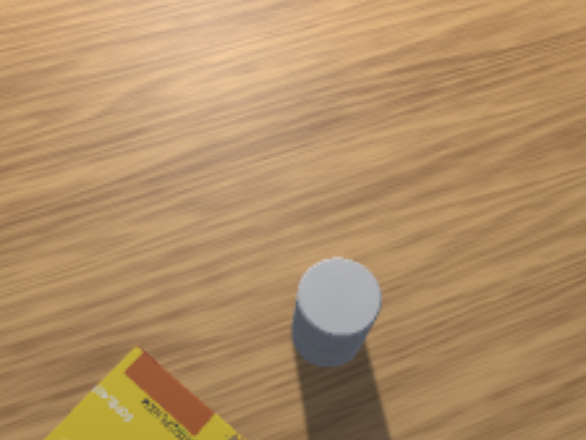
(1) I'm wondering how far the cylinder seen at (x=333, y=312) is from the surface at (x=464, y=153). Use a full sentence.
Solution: The actual distance between the surface at (x=464, y=153) and the cylinder seen at (x=333, y=312) is close to 5.5 inches.
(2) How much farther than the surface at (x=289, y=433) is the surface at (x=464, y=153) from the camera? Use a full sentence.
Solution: The additional distance from the camera to the surface at (x=464, y=153), beyond the surface at (x=289, y=433), is 2.9 inches.
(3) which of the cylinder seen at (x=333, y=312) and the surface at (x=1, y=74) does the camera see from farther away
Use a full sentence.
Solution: Of the pair the cylinder seen at (x=333, y=312) and the surface at (x=1, y=74), the one farther out is the surface at (x=1, y=74).
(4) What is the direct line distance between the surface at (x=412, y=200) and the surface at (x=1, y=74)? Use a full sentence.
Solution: Going straight from the surface at (x=412, y=200) to the surface at (x=1, y=74) covers 8.9 inches.
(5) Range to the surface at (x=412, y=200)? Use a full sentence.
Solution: The camera sees the surface at (x=412, y=200) at a depth of 12.3 inches.
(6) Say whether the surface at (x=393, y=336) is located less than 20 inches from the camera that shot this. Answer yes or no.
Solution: yes
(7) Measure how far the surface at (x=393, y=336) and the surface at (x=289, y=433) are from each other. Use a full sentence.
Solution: distance from the surface at (x=393, y=336) to the surface at (x=289, y=433) is roughly 2.6 inches
